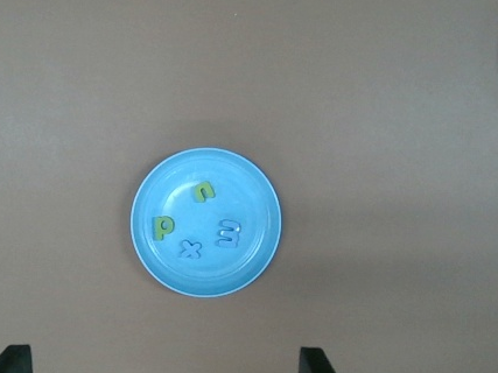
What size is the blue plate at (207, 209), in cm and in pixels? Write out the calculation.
Real span ≈ 19.8 cm
Edges: (131, 222), (280, 222)
Apparent span = 280 − 131 = 149 px
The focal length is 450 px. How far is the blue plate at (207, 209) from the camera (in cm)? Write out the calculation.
Distance = focal length × real span / apparent span = 450 × 19.8 / 149 = 59.8 cm
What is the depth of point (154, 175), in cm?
59.7
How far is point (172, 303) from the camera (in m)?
0.632
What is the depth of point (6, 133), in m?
0.606
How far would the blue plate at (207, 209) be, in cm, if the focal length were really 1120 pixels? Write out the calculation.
Distance = focal length × real span / apparent span = 1120 × 19.8 / 149 = 148.8 cm
